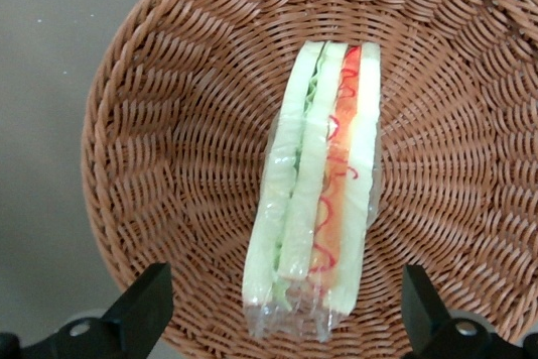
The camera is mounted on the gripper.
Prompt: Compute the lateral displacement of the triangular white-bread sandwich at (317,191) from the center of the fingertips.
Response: right by 1.2 cm

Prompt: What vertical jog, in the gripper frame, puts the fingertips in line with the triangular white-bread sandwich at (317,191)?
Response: up by 2.9 cm

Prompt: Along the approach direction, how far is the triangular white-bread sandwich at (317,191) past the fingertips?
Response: 1.7 cm

